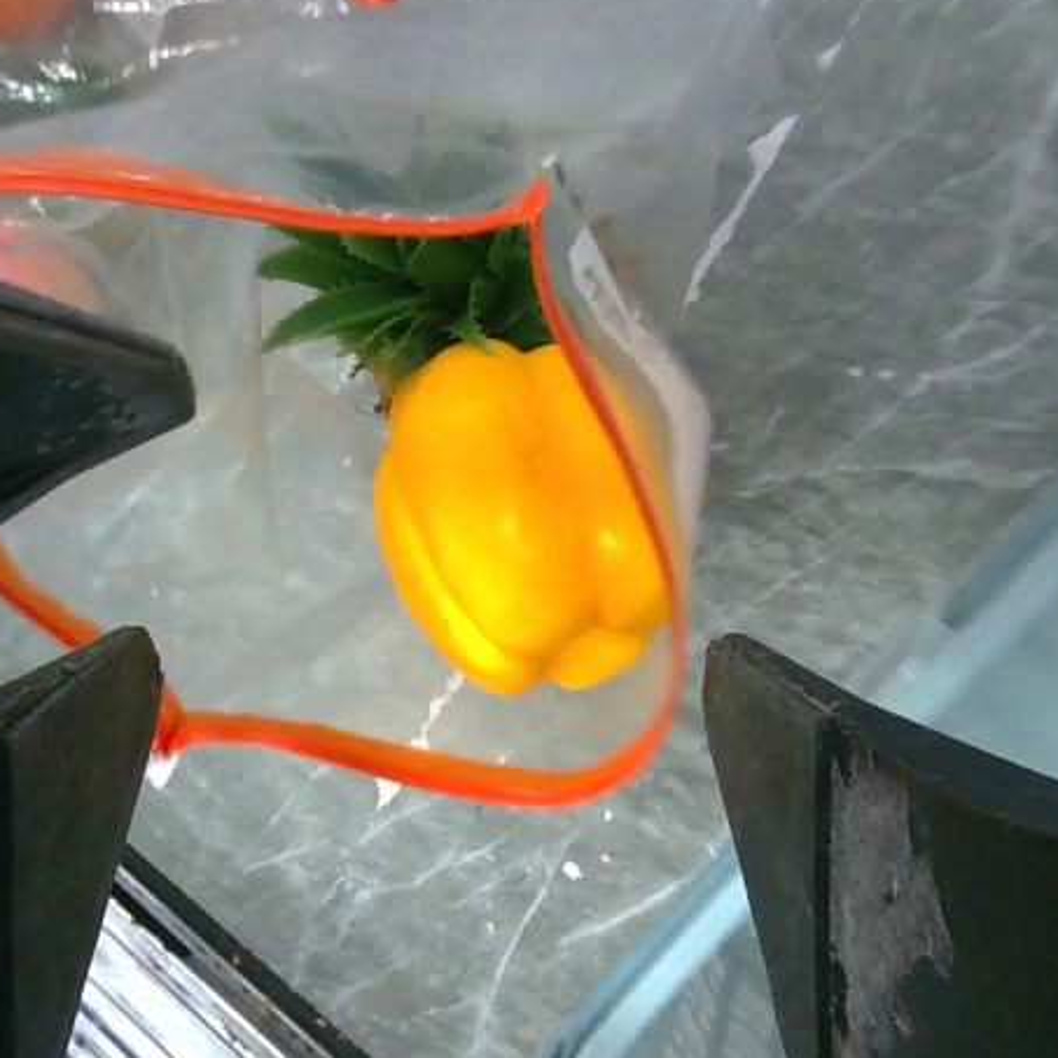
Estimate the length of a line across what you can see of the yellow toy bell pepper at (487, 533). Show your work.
Real size ≈ 6.3 cm
Edge pixels: (393, 578), (621, 470)
Size in the image = √((621 - 393)² + (578 - 470)²) = 252 px
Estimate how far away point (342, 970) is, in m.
0.419
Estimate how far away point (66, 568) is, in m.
0.464
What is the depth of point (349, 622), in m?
0.411
